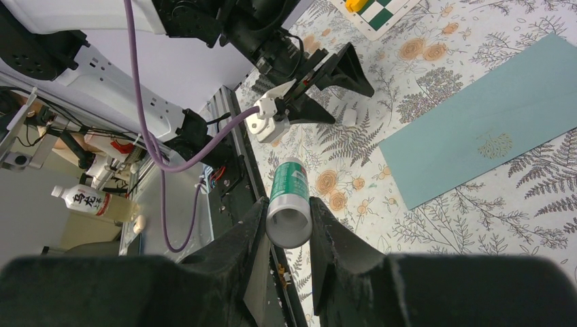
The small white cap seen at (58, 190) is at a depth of 83.7 centimeters.
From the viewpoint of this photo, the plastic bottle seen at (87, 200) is 85.3 centimeters away.
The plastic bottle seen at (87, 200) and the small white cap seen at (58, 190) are 8.0 centimeters apart.
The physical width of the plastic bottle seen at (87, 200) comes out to 7.0 centimeters.
